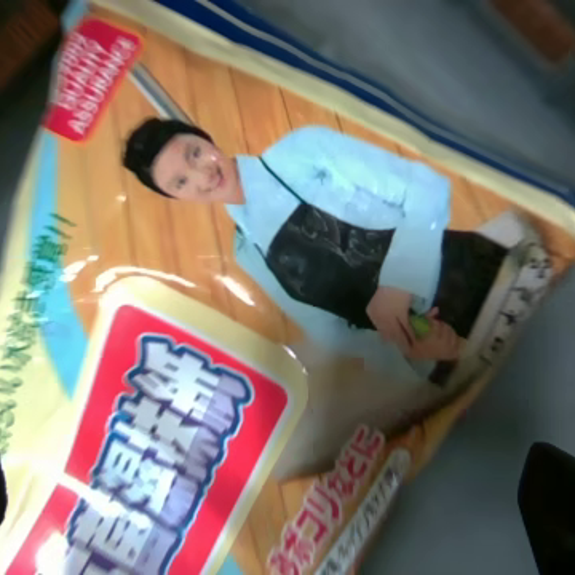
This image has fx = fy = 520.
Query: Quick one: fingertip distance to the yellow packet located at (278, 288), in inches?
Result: 1.8
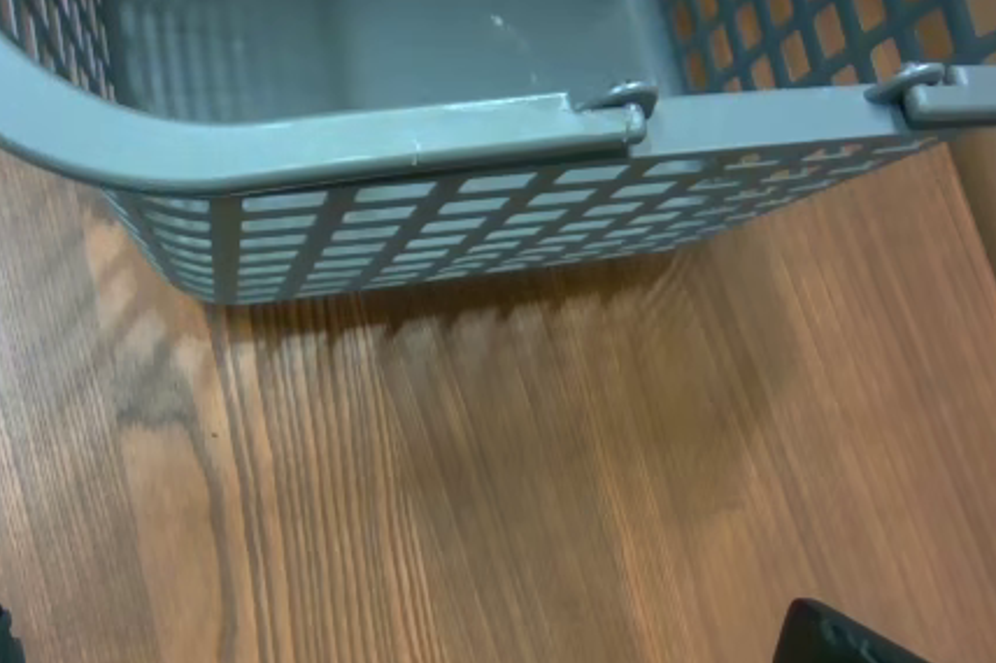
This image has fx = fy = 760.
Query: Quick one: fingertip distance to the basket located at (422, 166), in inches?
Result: 4.6
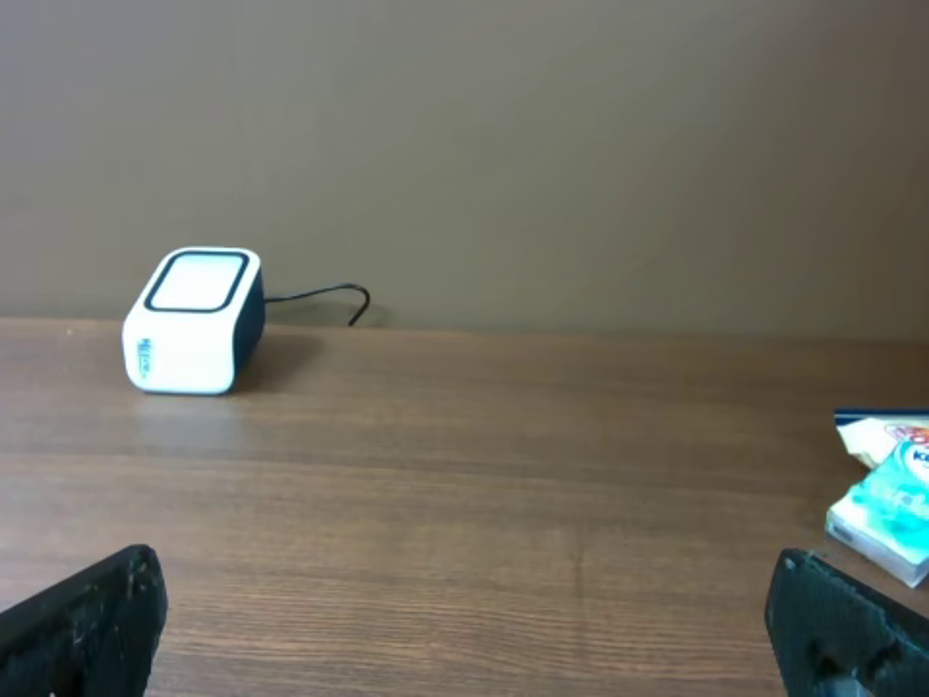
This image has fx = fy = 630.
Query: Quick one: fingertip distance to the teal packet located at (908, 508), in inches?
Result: 14.1
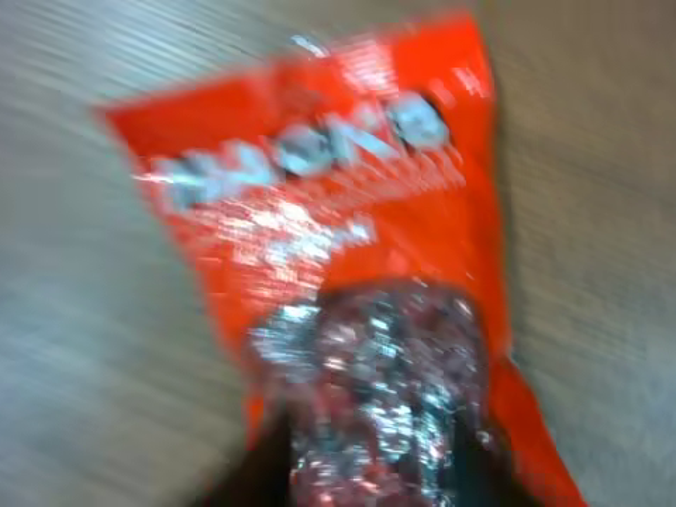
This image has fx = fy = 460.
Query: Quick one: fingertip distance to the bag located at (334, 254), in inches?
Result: 1.8
